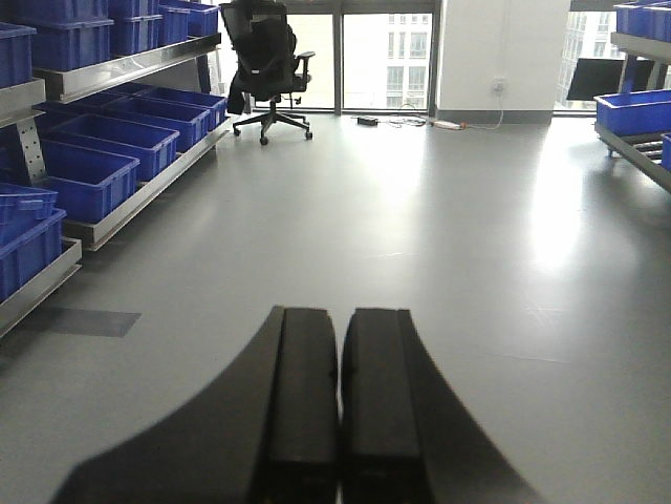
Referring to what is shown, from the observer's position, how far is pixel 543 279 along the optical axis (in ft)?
6.137

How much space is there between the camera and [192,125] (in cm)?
285.7

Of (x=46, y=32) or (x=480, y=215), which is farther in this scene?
(x=480, y=215)

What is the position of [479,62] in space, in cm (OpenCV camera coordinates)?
(121.7, -129.7, 405.6)

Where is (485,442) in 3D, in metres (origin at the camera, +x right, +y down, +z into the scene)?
(0.024, 0.032, 0.078)

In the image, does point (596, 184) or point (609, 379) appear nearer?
point (609, 379)

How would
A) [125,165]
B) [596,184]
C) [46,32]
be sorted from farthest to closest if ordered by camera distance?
[596,184] > [125,165] > [46,32]

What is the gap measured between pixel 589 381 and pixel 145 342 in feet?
4.270

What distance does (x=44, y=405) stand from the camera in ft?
4.719

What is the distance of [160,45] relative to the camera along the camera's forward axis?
8.815 feet

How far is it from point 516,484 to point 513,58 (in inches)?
174.21

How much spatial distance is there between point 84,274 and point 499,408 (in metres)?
1.580

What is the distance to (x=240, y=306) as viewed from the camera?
178.3 cm

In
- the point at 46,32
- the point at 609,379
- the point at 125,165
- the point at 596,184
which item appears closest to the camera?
the point at 609,379

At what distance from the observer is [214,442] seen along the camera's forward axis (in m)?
0.072

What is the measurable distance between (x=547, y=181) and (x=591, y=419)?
70.15 inches

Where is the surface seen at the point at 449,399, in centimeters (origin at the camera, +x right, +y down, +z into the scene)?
(2.1, 2.9, 8.9)

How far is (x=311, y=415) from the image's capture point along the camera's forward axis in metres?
0.087

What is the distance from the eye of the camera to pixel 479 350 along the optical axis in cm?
152.7

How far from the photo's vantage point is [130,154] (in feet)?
7.770

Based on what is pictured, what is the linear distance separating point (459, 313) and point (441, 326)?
0.096m

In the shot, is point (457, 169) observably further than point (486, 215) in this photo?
Yes

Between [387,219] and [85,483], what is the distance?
2347 mm
